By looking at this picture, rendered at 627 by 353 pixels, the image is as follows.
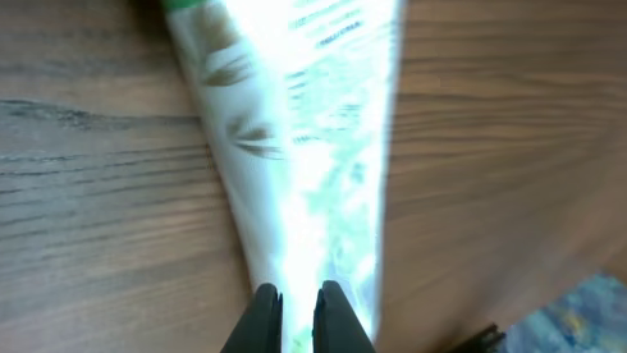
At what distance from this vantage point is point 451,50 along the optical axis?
0.536 ft

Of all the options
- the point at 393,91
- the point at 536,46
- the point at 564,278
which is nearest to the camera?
the point at 393,91

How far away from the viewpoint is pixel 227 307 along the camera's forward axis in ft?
0.619

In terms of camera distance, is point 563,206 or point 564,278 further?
point 564,278

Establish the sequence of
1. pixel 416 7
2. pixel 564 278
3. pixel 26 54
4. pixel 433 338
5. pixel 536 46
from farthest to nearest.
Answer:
pixel 564 278
pixel 433 338
pixel 536 46
pixel 416 7
pixel 26 54

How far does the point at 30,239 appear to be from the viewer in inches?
4.39

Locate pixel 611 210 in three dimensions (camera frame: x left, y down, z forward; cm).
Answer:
(-36.3, 4.1, 52.7)

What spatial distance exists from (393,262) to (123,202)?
180mm

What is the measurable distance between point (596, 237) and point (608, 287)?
1.628 ft

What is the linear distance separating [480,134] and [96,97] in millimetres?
186

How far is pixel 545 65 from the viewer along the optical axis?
21.3 cm

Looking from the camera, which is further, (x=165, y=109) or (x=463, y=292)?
(x=463, y=292)

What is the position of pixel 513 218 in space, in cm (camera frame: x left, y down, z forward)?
(-15.7, 3.2, 33.8)

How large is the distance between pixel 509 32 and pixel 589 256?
594mm

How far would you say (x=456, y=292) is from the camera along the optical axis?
0.375 meters

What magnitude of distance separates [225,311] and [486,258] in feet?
0.846

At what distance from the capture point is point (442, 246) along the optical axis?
11.38 inches

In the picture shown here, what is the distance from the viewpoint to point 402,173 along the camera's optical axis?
200 millimetres

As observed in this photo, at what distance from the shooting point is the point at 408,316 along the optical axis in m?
0.346

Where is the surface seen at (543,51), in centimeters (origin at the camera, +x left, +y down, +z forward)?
(-11.1, -6.1, 20.4)

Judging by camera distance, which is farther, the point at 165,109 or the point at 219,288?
the point at 219,288

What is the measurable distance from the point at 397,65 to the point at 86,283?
13.0 centimetres

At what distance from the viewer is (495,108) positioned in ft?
0.696
